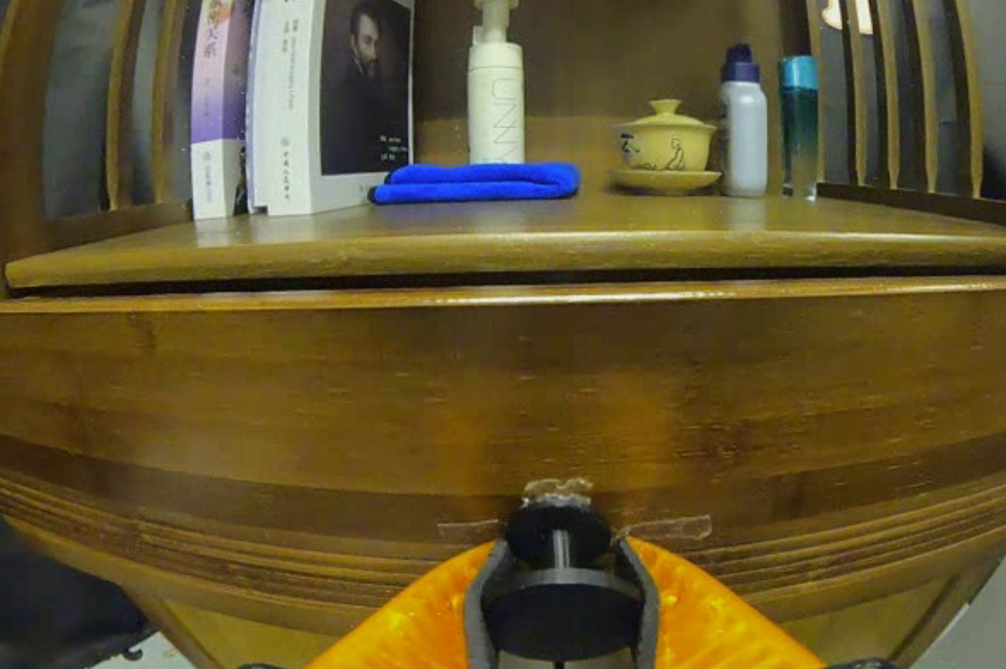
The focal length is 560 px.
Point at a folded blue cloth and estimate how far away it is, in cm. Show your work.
Location: (475, 181)
Endpoints: (379, 185), (577, 179)
Span in the image = sqrt((577 - 379)^2 + (185 - 179)^2) = 198 px
True span: about 13.7 cm
Distance = focal length * true span / span in the image = 560 * 13.7 / 198 = 38.7 cm
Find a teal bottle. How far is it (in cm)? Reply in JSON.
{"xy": [798, 123], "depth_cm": 41.9}
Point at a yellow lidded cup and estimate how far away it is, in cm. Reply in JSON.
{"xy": [666, 140], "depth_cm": 38.4}
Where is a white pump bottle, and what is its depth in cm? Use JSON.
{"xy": [496, 81], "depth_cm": 38.7}
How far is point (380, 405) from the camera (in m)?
0.15
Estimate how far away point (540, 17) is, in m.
0.47
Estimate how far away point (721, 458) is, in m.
0.15
